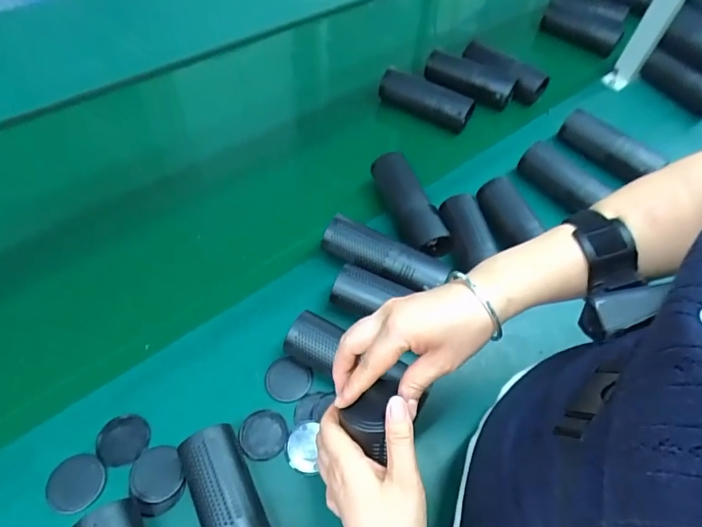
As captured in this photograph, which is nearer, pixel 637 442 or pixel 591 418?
pixel 637 442

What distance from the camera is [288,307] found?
0.57m

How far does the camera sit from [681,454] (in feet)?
0.47

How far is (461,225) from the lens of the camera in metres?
0.60

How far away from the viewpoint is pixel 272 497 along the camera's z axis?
1.476ft

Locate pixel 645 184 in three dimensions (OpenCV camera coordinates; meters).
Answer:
(0.228, -0.061, 0.352)

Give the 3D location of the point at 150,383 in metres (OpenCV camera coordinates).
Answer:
(-0.221, 0.132, 0.502)

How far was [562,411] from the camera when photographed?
0.29m

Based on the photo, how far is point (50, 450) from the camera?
46.8 cm

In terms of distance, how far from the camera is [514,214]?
625mm

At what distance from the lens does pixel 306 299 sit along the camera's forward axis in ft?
1.88

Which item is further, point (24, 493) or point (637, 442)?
point (24, 493)

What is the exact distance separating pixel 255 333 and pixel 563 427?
36.4 centimetres

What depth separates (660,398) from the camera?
0.17 m

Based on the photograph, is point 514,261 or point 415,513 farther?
point 514,261

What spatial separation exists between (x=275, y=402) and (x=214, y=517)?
5.12 inches

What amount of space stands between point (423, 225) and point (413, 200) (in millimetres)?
38

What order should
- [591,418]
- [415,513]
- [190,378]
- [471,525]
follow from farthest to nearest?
[190,378], [471,525], [415,513], [591,418]

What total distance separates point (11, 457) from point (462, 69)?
2.847 ft

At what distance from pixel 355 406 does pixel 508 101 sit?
2.338 feet

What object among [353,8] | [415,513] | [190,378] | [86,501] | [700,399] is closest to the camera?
[700,399]

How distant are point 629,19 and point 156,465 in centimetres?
125.3

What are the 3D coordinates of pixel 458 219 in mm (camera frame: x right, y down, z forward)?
(144, -58, 609)
